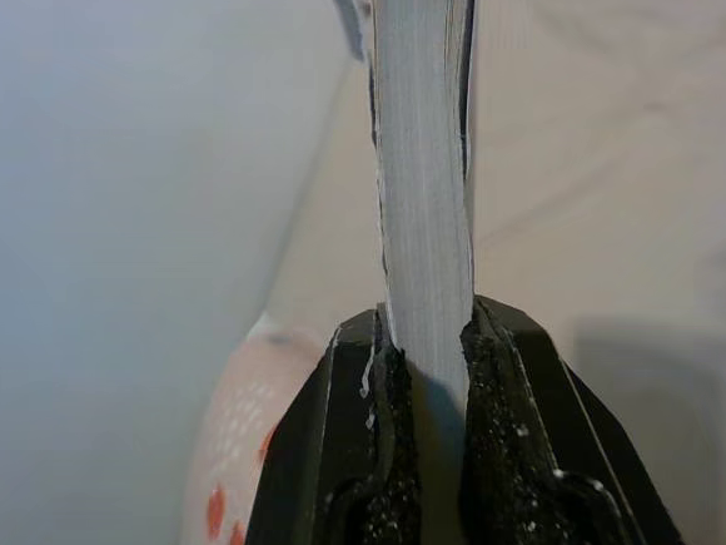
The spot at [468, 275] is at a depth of 8.3 cm.
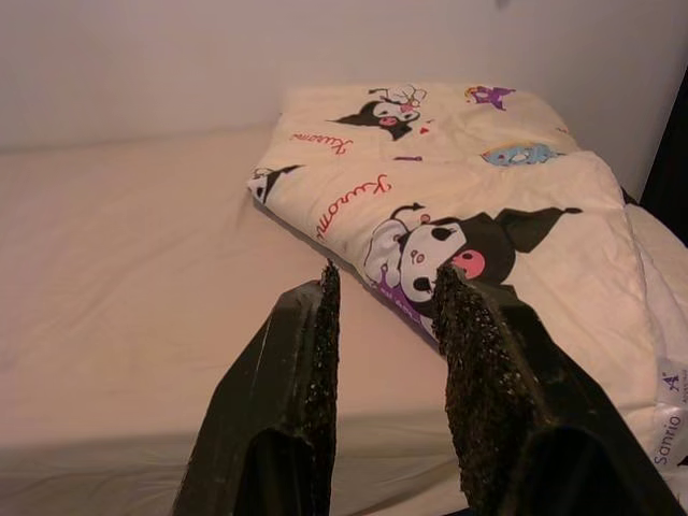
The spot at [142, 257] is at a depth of 75.8 cm.
